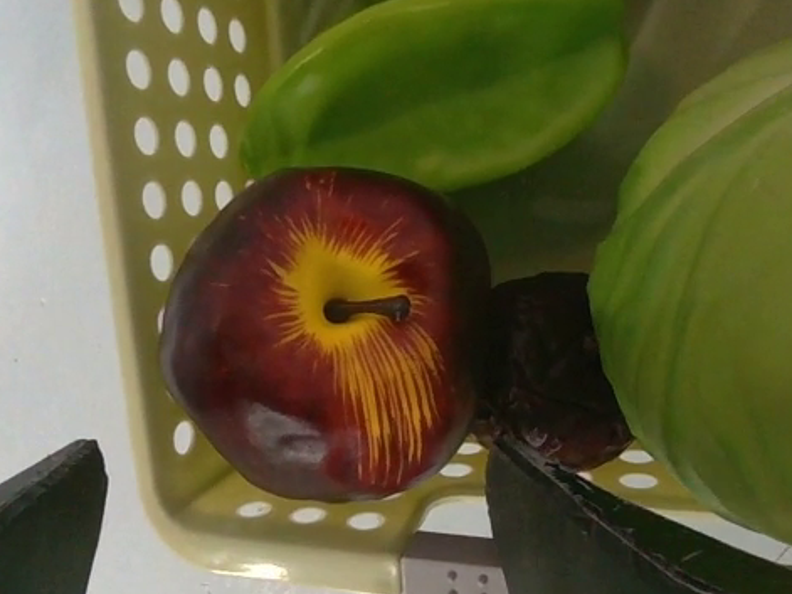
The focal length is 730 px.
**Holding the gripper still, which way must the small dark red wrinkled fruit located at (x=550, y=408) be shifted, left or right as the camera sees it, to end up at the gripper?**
left

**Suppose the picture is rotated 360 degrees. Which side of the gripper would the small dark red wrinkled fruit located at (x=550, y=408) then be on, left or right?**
right

